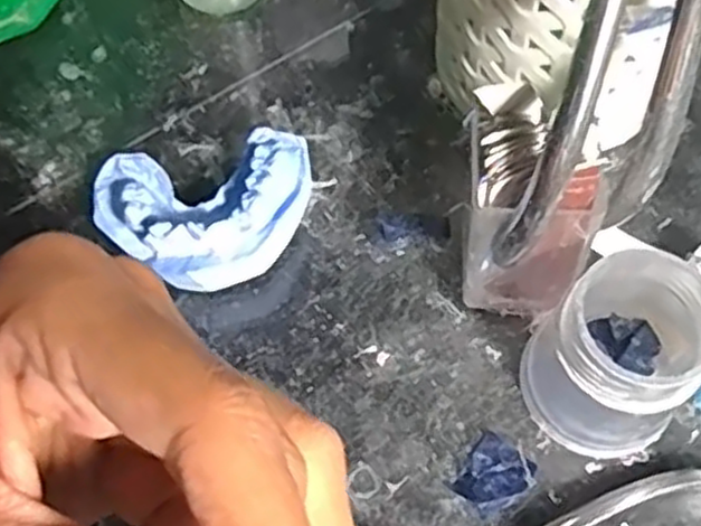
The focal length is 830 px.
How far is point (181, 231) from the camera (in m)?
0.238
